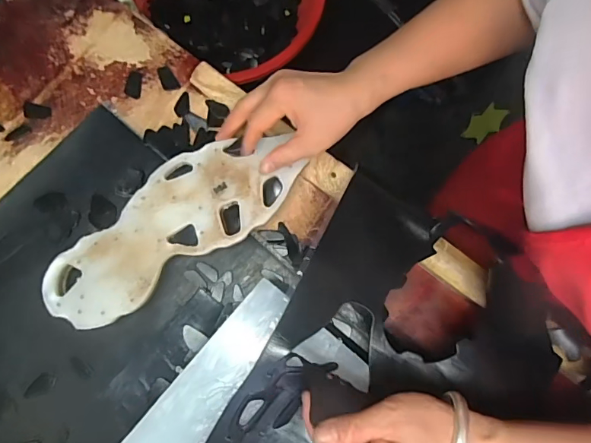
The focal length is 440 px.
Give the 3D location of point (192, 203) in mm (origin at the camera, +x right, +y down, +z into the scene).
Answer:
(-98, -17, 429)

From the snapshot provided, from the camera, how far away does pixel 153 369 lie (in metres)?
0.42

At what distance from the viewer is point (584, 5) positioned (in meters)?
0.22

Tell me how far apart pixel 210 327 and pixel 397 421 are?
20.0cm

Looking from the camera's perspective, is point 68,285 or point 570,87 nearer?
point 570,87

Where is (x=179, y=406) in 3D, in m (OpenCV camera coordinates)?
(-0.097, 0.155, 0.373)

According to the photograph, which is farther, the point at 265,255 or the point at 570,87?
the point at 265,255

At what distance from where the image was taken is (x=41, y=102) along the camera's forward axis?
0.48 m

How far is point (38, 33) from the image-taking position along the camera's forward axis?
1.626 ft

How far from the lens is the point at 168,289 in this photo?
43.5 cm

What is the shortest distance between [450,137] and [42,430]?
127.5cm

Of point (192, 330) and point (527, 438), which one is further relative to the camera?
point (192, 330)

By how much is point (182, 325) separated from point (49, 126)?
0.26m

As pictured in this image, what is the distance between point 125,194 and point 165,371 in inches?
6.93

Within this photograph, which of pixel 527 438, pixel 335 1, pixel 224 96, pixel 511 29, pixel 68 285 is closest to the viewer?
pixel 527 438

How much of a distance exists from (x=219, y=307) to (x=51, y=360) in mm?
166

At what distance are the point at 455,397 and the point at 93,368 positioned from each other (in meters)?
0.33

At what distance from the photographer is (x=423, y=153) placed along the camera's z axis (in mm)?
1359

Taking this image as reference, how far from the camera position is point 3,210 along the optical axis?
449mm

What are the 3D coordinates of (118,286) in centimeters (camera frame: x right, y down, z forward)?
(-16.3, 6.0, 41.4)

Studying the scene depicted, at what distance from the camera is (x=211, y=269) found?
43.9 centimetres

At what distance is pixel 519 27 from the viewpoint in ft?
1.24

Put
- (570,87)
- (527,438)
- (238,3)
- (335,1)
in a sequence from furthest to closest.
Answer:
(335,1), (238,3), (527,438), (570,87)
